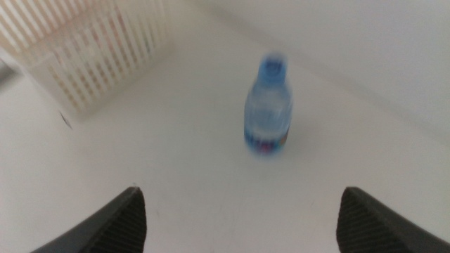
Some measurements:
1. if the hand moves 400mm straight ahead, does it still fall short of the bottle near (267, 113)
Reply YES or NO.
NO
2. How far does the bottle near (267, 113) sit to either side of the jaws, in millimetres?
46mm to the right
